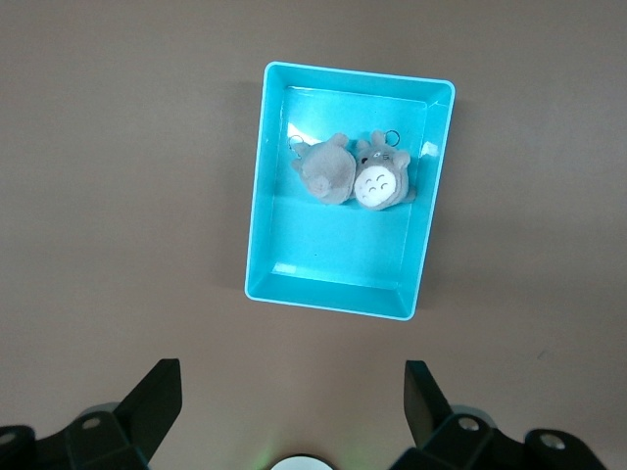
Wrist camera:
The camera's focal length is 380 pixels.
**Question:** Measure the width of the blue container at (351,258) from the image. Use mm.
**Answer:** about 244 mm

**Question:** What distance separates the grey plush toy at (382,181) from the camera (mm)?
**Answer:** about 525 mm

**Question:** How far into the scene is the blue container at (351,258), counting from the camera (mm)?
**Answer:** about 623 mm

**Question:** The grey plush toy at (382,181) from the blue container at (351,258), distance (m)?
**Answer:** about 0.153 m

